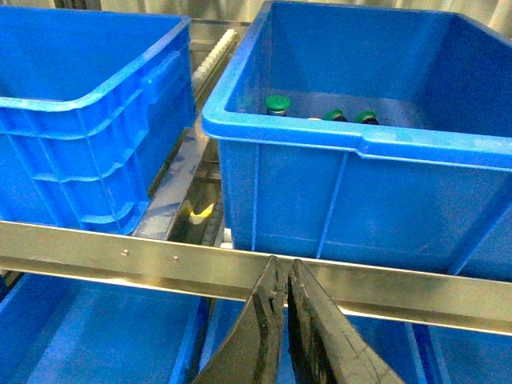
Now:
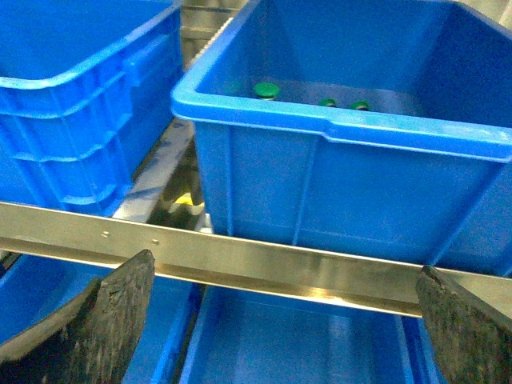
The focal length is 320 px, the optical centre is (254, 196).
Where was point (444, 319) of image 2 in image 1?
on the gripper
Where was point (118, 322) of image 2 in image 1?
on the gripper
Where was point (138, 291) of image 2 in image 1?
on the gripper
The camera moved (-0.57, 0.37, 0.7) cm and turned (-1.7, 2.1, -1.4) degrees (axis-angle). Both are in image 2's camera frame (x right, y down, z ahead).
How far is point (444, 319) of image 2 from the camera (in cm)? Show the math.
Same point in image 1: it moves with the camera, so can't triangulate
Estimated depth ~ 8.9 cm
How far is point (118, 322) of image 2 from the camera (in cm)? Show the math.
Same point in image 1: it moves with the camera, so can't triangulate
Estimated depth ~ 7.8 cm
